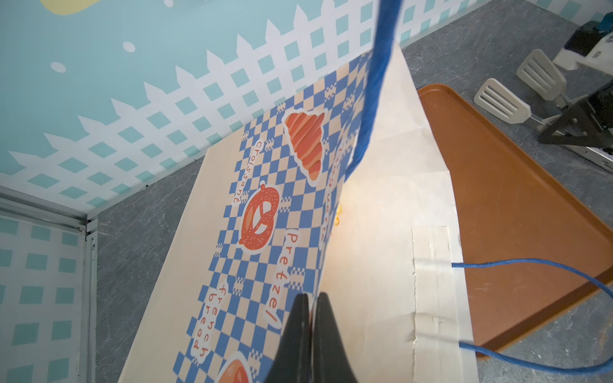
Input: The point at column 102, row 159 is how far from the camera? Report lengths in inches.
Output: 17.0 in from the camera.
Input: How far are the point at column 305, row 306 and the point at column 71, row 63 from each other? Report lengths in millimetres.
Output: I get 465 mm.
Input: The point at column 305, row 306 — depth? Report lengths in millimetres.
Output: It's 83 mm away.
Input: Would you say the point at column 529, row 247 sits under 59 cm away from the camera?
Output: yes
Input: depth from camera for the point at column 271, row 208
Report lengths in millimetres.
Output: That's 160 mm.
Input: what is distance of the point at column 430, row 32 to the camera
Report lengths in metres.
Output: Approximately 0.554 m.
